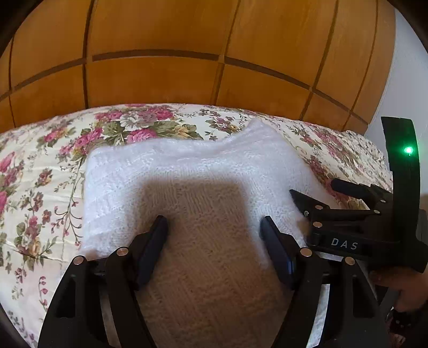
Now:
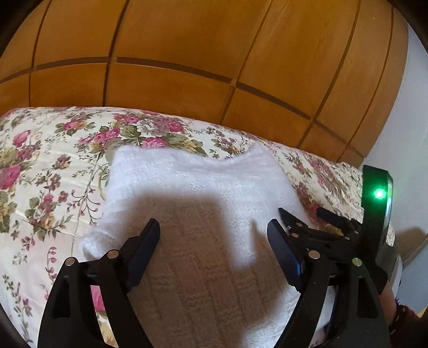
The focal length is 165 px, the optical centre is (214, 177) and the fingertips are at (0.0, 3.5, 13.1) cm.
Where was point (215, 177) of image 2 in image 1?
[207, 165]
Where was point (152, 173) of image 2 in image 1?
[129, 176]
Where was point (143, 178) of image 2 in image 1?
[118, 184]
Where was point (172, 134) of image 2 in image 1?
[160, 122]
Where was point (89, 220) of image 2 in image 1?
[74, 240]
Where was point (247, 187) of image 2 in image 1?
[249, 172]
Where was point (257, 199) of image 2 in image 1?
[263, 183]
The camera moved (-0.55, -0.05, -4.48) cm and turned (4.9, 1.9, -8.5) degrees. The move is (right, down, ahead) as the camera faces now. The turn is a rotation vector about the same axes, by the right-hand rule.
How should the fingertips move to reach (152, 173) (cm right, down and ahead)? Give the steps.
Same point in image 1: (129, 176)
Lens distortion: too large to triangulate
Depth by eye ≈ 16.5 cm
Right of the camera ≈ -6.5 cm
Down from the camera ≈ -0.4 cm
From the fingertips = (right, down, depth) - fingertips = (-6.5, -0.4, 16.5) - (0.0, 3.5, 13.1) = (-6.5, -3.9, 3.4) cm
If I closed now, would that point be between the fingertips? no
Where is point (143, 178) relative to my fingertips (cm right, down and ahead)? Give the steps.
Same point in image 1: (118, 184)
Lens distortion: too large to triangulate
Depth by eye ≈ 15.7 cm
Right of the camera ≈ -7.2 cm
Down from the camera ≈ 0.0 cm
From the fingertips = (right, down, depth) - fingertips = (-7.2, 0.0, 15.7) - (0.0, 3.5, 13.1) = (-7.2, -3.5, 2.6) cm
If I closed now, would that point be between the fingertips? no
